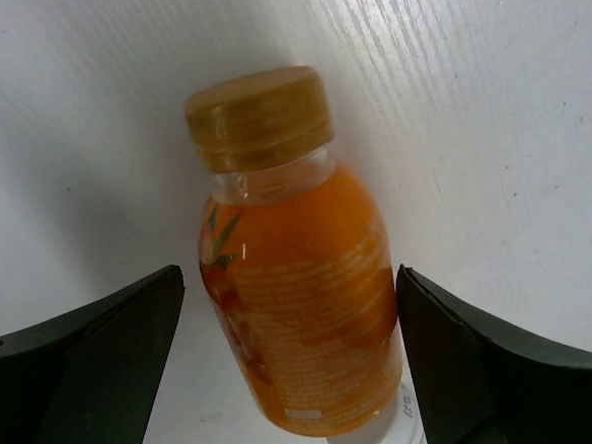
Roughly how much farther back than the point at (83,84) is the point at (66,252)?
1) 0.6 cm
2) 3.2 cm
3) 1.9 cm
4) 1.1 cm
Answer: 2
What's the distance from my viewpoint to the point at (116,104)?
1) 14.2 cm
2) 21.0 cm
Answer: 1
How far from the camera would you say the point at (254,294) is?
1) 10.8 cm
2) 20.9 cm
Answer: 1
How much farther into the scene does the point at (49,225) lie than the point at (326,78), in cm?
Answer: 2.3 cm.
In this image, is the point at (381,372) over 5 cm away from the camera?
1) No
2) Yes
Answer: 2
